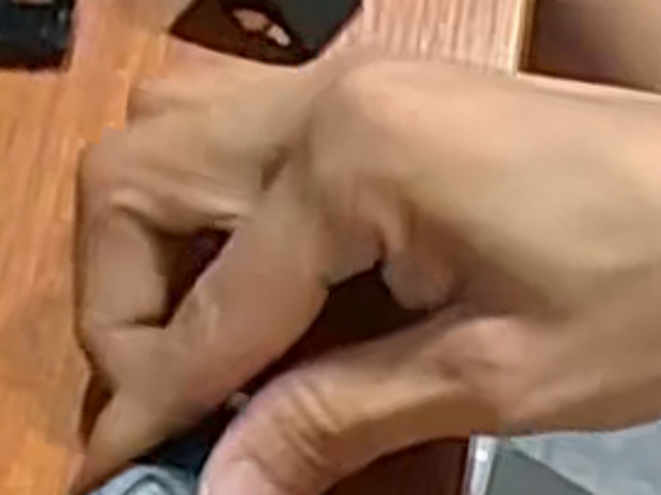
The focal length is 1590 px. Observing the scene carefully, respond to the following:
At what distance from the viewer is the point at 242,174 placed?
0.813 ft

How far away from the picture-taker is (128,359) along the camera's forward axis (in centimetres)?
26.1

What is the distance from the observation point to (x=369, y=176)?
221mm

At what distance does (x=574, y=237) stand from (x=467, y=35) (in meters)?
0.100

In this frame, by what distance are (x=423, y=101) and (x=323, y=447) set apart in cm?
5.5

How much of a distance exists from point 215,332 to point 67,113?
3.39 inches

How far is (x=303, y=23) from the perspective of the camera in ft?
1.014

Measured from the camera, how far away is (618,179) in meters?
0.218

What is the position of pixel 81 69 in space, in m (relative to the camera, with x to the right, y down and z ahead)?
(-0.048, -0.034, 0.311)

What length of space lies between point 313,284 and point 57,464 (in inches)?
2.60

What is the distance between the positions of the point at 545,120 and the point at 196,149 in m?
0.057

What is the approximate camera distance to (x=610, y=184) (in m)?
0.217

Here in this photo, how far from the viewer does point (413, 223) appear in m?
0.222

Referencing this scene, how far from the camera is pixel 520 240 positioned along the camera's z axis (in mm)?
219

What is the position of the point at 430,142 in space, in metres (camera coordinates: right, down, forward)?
(0.014, -0.014, 0.219)

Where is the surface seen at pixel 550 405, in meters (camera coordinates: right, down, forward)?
(0.031, 0.023, 0.225)

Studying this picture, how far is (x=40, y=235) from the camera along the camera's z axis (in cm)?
29.5
